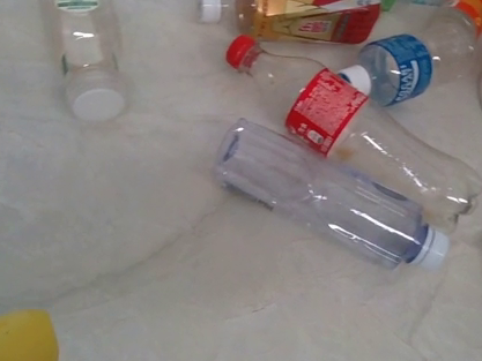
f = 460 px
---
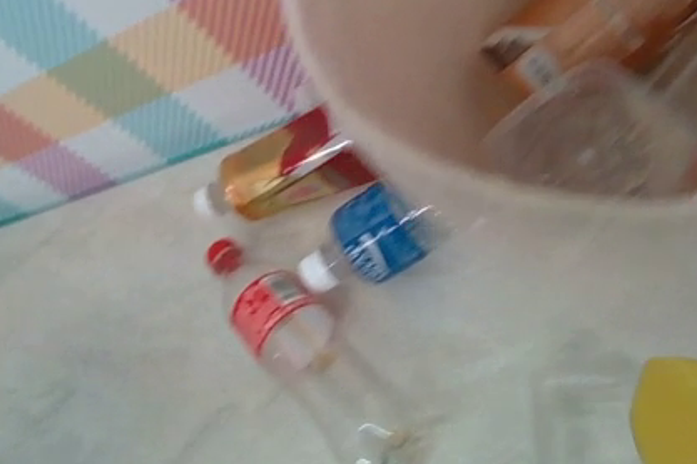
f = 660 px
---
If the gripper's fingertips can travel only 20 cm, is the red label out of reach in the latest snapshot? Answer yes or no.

yes

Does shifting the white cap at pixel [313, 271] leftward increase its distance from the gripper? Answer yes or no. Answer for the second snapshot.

no

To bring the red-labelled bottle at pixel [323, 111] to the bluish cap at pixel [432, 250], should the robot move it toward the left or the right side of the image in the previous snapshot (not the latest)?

right

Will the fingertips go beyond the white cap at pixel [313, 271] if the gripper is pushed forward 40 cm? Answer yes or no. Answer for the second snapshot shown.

yes

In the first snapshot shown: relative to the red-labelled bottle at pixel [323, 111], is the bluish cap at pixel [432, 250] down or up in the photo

down

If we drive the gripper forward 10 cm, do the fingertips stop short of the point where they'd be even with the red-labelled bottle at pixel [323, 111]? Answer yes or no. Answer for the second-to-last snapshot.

yes

